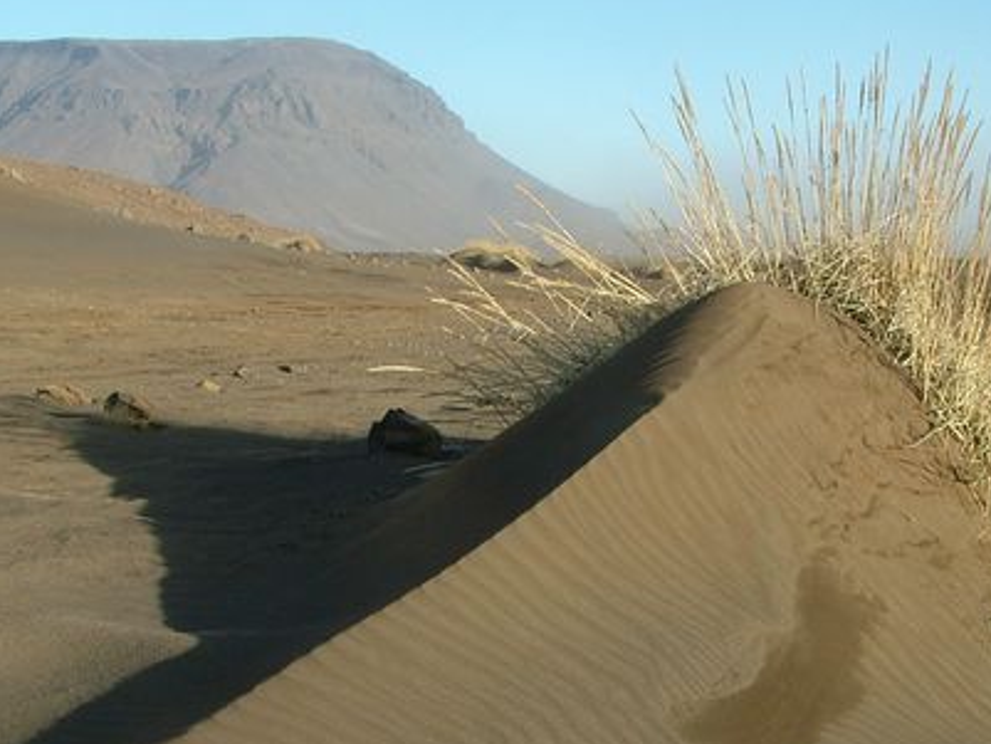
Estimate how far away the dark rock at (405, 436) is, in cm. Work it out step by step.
Opposite edges: (368, 429), (445, 442)
True size ≈ 38.5 cm
Apparent size = √((445 - 368)² + (442 - 429)²) = 78 px
Focal length ≈ 1590 px
Distance from the camera = focal length × true size / apparent size = 1590 × 38.5 / 78 = 784.8 cm
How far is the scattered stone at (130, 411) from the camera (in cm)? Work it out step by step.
Opposite edges: (101, 402), (160, 425)
True size ≈ 34.9 cm
Apparent size = √((160 - 101)² + (425 - 402)²) = 63 px
Distance from the camera = focal length × true size / apparent size = 1590 × 34.9 / 63 = 880.8 cm
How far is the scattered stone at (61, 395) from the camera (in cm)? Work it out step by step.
Opposite edges: (34, 393), (88, 398)
True size ≈ 32.3 cm
Apparent size = √((88 - 34)² + (398 - 393)²) = 54 px
Distance from the camera = focal length × true size / apparent size = 1590 × 32.3 / 54 = 951.1 cm
